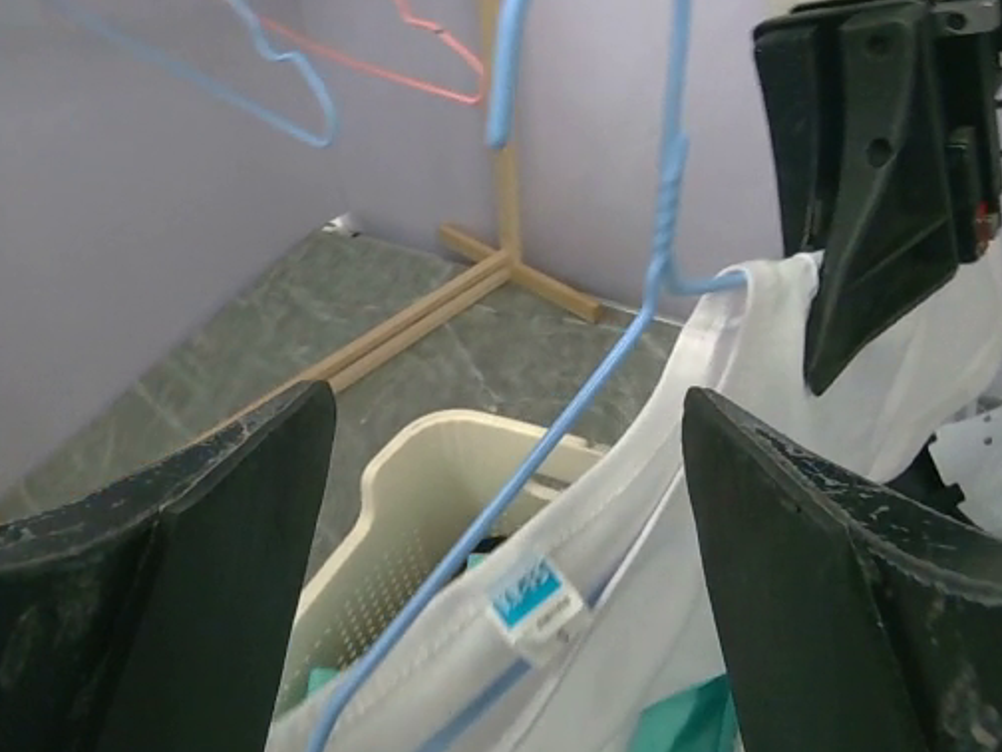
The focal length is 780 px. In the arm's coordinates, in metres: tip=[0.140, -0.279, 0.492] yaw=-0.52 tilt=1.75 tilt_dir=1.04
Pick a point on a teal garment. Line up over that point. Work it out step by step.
Teal garment: at (684, 737)
Going straight down, the gripper lands at: (544, 708)
Offset right in the image ≈ 0.072 m
Offset up in the image ≈ 0.082 m, ignoring height (the point only appears below the landing spot because of the viewpoint)
Image right, in the arm's axes = (cos(yaw), sin(yaw)) = (cos(-0.52), sin(-0.52)) = (0.868, -0.497)
Image up, in the arm's axes = (-sin(yaw), cos(yaw)) = (0.497, 0.868)
Move = offset right × image right + offset up × image up = 0.072 × (0.868, -0.497) + 0.082 × (0.497, 0.868) = (0.103, 0.035) m
Goal = tip + move = (0.140, -0.279) + (0.103, 0.035) = (0.243, -0.244) m
Distance to move = √(0.103² + 0.035²) = 0.109 m
Already lined up (within 0.02 m)? 0.109 ≥ 0.02, so no
